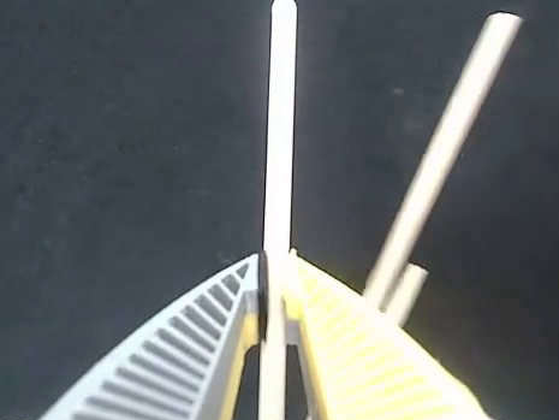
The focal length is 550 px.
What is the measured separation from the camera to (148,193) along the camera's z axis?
18.6 cm

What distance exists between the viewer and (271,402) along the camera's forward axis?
13.4 centimetres

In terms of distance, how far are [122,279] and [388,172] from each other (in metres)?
0.098

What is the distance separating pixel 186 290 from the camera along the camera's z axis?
7.51 inches

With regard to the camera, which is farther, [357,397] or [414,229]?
[414,229]

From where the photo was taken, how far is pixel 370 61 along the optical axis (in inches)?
7.04

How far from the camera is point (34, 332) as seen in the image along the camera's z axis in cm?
19.4

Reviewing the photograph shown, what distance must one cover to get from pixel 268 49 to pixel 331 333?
0.107 m

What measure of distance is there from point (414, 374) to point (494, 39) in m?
0.128

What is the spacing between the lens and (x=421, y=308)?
189mm

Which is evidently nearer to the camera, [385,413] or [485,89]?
[385,413]

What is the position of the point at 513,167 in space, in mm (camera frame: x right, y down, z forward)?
(79, -14, 182)

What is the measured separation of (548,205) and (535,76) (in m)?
0.043

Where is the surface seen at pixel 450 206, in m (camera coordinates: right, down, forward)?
(0.058, -0.001, 0.184)

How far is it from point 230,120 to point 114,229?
54mm

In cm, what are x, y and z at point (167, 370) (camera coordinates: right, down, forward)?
(-1.9, 2.7, 9.5)

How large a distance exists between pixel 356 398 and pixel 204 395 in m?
0.024

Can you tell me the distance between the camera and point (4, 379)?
196 mm

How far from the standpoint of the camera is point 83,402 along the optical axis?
0.285ft

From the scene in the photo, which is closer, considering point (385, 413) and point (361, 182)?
point (385, 413)

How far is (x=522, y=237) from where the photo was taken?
185 millimetres
